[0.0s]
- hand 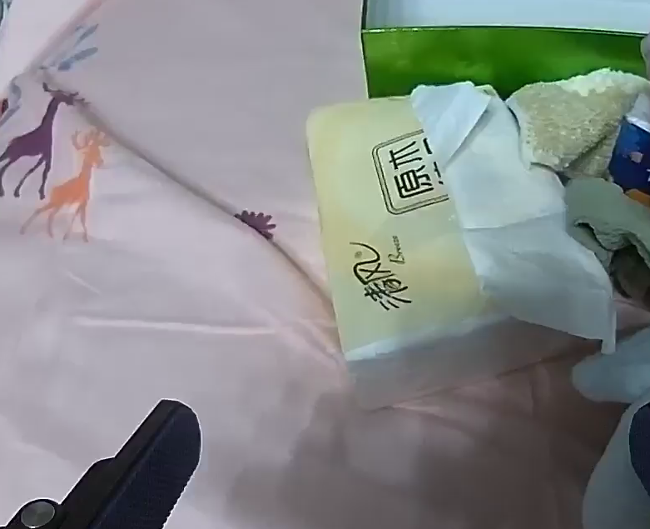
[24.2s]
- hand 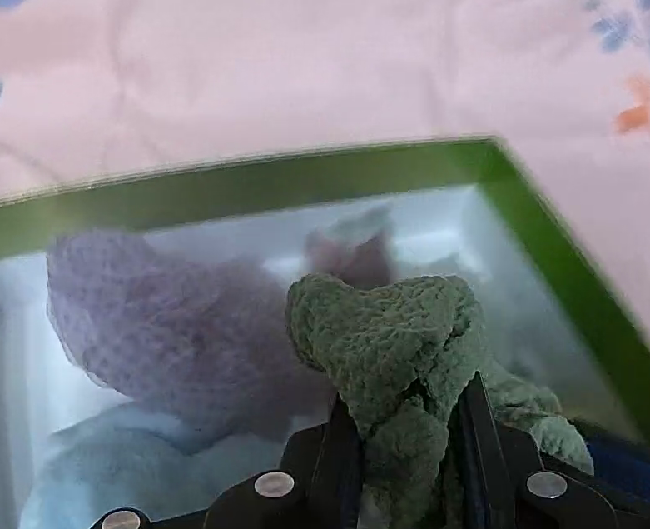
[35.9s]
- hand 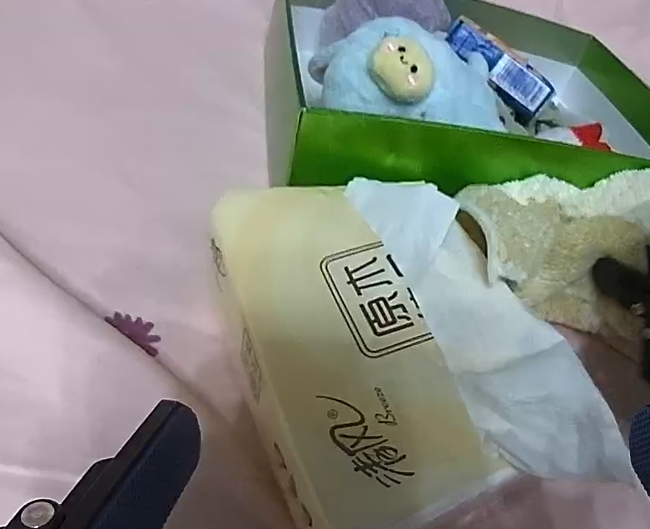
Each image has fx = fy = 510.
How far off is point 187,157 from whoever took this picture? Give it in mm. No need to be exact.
253 mm
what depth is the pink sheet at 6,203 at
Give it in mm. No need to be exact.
204 mm
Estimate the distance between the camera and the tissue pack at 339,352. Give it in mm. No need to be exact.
133 mm
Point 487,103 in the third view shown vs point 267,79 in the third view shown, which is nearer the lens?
point 487,103 in the third view shown
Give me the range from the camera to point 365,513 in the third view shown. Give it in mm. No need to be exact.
110 mm
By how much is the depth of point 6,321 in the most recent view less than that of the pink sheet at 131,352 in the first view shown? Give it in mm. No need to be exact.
54 mm
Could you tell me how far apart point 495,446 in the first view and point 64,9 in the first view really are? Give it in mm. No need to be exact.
591 mm
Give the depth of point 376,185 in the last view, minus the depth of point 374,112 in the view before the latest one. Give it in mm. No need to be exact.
-176 mm
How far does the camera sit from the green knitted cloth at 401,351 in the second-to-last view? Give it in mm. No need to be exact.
105 mm
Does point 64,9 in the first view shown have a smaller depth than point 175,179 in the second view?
no
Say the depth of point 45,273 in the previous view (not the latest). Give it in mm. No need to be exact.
219 mm
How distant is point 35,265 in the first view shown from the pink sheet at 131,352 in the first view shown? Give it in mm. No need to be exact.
93 mm
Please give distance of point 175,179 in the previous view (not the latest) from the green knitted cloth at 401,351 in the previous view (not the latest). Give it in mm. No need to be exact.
137 mm
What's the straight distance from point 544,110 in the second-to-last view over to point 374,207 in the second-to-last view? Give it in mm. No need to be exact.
211 mm
